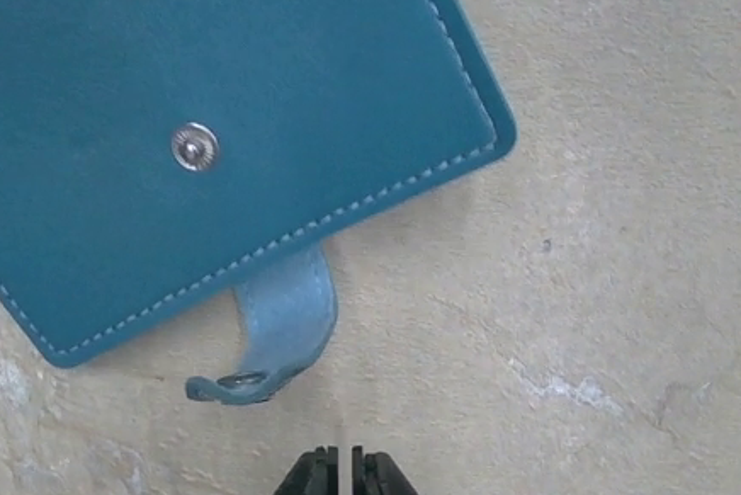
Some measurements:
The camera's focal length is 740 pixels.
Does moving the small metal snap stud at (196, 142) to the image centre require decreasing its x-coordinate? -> No
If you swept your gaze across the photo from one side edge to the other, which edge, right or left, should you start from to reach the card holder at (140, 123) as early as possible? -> Left
